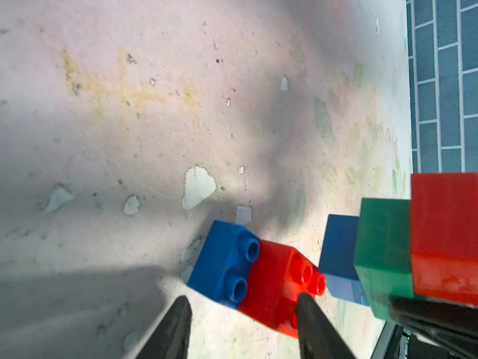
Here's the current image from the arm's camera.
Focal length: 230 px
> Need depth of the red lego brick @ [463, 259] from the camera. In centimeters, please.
7.8
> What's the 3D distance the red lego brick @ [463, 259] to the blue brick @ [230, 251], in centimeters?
8.2
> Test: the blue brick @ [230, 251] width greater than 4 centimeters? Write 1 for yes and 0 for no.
0
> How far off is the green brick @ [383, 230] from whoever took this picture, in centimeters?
10.1
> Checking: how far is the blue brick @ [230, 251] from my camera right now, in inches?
4.0
